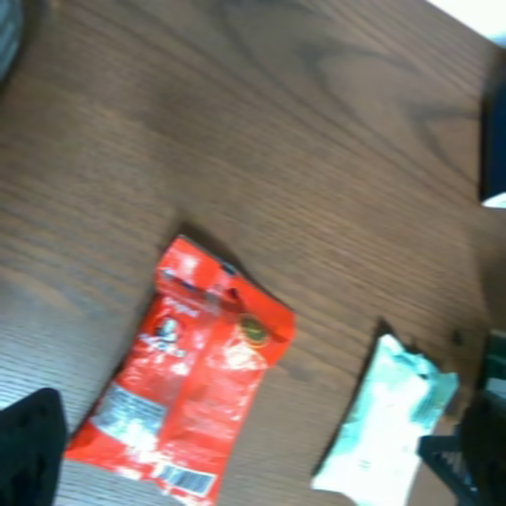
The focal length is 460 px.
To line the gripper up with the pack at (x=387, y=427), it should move 10.7 centimeters to the right and 22.7 centimeters down.
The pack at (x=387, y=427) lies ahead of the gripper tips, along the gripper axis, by 20.9 centimeters.
